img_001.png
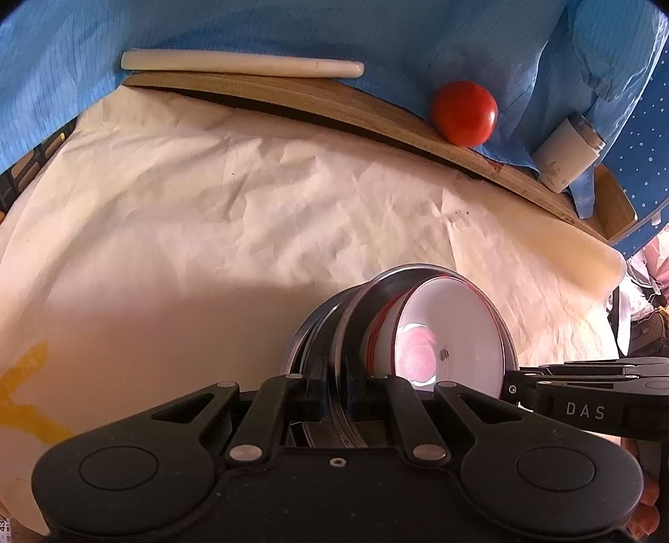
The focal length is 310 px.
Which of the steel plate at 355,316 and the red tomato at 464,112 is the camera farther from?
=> red tomato
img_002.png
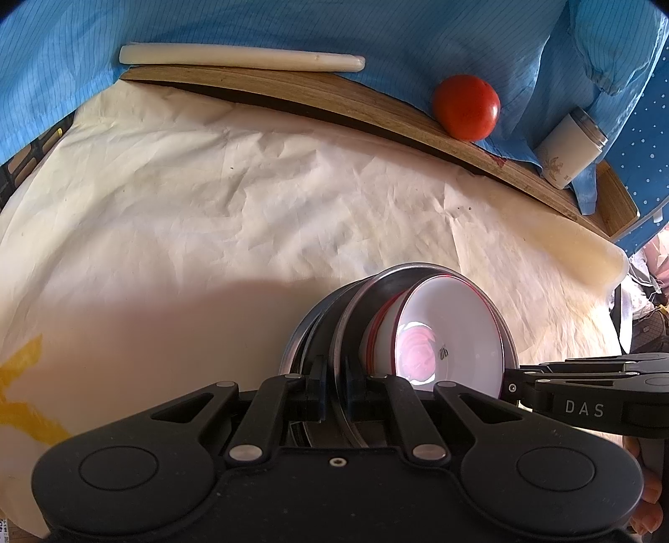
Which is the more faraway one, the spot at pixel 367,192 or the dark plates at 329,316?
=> spot at pixel 367,192
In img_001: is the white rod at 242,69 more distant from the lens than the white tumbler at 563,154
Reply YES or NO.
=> NO
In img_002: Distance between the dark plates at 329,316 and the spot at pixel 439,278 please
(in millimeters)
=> 60
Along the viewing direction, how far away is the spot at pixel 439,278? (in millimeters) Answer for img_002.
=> 159
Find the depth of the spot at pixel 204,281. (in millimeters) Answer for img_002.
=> 194
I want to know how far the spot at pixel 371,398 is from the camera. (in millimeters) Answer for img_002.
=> 101
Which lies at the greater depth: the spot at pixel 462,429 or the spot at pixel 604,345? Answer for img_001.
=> spot at pixel 604,345
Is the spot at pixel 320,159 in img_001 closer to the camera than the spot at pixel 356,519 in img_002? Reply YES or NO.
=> NO
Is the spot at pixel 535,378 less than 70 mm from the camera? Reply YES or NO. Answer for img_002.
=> NO
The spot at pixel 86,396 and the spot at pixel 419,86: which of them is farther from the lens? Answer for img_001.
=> spot at pixel 419,86
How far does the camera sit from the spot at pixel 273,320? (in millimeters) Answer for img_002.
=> 201
